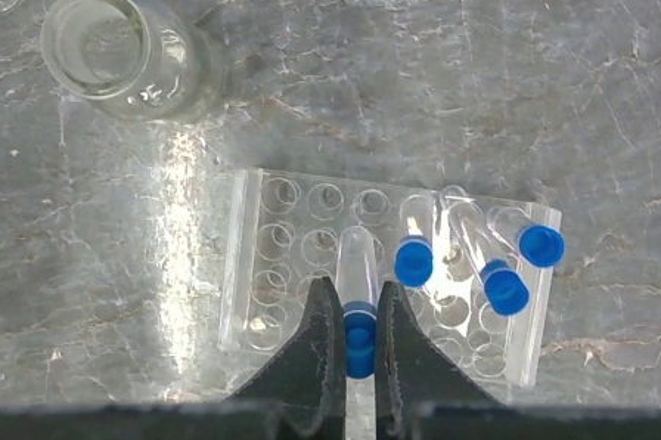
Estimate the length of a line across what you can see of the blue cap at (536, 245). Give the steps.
Actual size: about 1.4 cm
Edges: (518, 245), (564, 245)
Size in pixels = 564 - 518 = 46 px
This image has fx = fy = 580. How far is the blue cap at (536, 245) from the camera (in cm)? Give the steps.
Depth = focal length * actual size / size in pixels = 580 * 1.4 / 46 = 17.7 cm
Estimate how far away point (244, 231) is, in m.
0.266
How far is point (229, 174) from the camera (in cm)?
26.3
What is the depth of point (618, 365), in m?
0.274
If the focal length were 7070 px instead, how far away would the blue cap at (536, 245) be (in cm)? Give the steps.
Depth = focal length * actual size / size in pixels = 7070 * 1.4 / 46 = 215.2 cm
